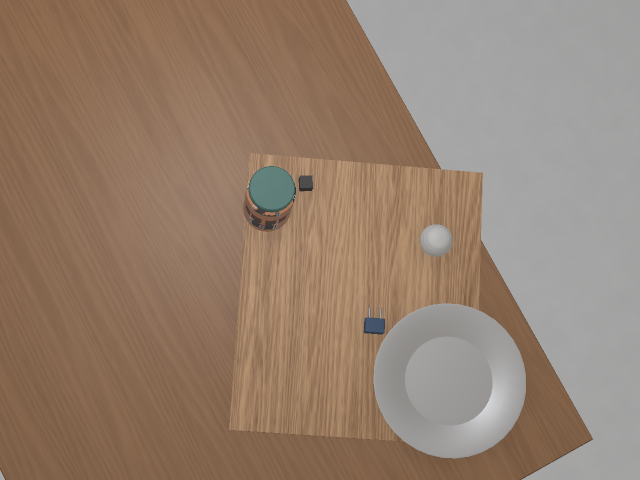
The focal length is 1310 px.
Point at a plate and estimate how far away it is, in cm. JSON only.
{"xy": [449, 380], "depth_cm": 225.9}
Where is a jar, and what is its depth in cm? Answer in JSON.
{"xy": [269, 198], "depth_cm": 215.5}
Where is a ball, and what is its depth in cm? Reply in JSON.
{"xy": [436, 240], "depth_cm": 225.9}
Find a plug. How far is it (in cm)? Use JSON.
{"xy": [374, 324], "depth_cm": 225.3}
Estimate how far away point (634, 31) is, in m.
3.354
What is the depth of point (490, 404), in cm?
225.6
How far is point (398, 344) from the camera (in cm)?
225.6
